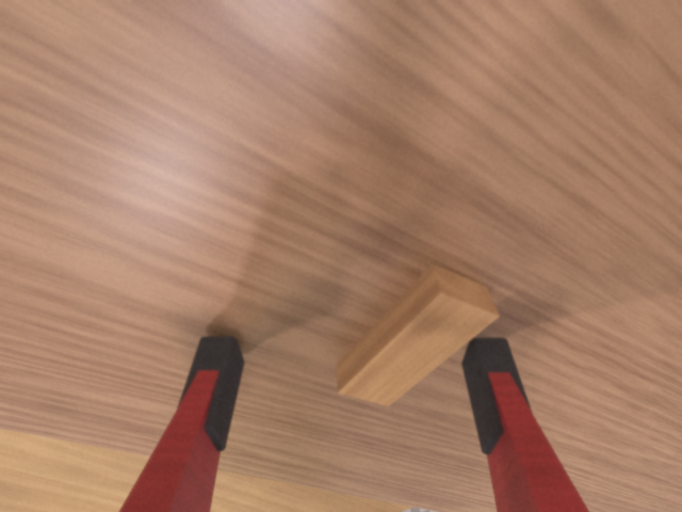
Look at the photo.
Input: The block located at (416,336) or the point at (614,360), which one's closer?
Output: block located at (416,336)
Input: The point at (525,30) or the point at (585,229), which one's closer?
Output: point at (525,30)
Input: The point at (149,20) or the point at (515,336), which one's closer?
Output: point at (149,20)
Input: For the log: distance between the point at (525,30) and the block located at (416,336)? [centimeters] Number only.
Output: 7.5
